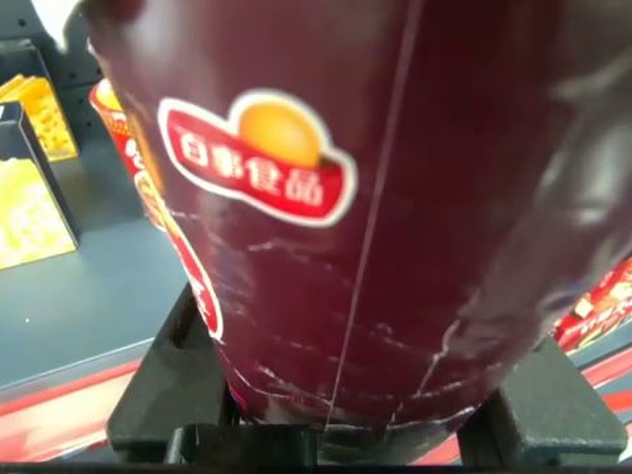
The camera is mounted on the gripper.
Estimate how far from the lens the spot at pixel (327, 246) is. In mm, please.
43 mm
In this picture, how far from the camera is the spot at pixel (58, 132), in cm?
38.4 cm
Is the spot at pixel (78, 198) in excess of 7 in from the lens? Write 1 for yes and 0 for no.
1
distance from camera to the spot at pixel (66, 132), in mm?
387 mm
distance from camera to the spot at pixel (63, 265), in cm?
30.1 cm
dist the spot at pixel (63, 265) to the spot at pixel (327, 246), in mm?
316 mm
